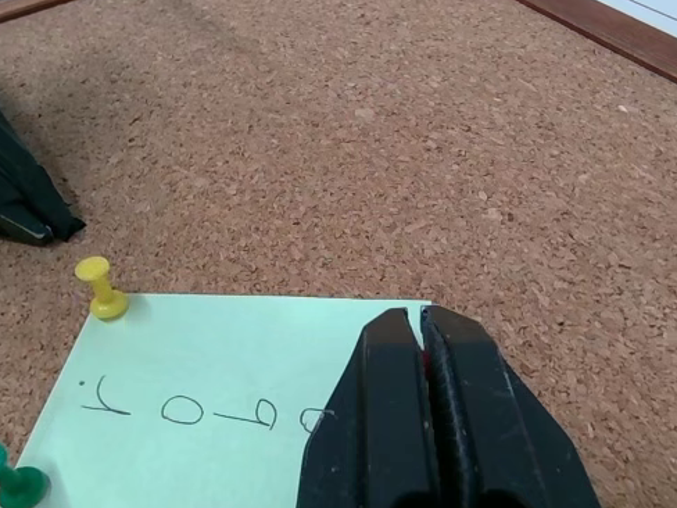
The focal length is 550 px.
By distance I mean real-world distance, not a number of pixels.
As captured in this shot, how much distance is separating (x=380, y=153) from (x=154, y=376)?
8.3 centimetres

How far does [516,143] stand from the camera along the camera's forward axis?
14.9 centimetres

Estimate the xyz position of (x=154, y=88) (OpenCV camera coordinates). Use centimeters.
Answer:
(-6.2, -5.6, 18.6)

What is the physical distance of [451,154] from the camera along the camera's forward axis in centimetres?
14.9

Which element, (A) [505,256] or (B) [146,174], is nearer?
(A) [505,256]

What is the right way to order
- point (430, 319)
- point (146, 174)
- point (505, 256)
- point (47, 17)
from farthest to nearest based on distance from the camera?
1. point (47, 17)
2. point (146, 174)
3. point (505, 256)
4. point (430, 319)

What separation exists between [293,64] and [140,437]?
0.432 feet

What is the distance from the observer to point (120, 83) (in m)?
0.190

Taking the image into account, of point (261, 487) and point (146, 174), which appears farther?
point (146, 174)

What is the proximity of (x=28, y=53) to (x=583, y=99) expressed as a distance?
201mm

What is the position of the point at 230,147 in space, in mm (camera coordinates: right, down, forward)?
(-31, -31, 160)

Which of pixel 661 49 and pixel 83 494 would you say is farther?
pixel 661 49

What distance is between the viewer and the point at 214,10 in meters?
0.219

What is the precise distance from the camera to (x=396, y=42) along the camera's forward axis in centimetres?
19.0

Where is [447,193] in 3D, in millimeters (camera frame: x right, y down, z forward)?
(28, -15, 139)

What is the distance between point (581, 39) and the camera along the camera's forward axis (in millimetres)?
181

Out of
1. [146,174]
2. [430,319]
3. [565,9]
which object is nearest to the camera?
[430,319]

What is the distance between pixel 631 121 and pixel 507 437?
0.407 feet

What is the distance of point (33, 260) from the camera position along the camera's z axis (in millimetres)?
139

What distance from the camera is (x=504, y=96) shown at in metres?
0.164

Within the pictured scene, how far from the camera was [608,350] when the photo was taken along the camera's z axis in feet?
0.345

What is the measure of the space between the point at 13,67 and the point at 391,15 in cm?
14.2
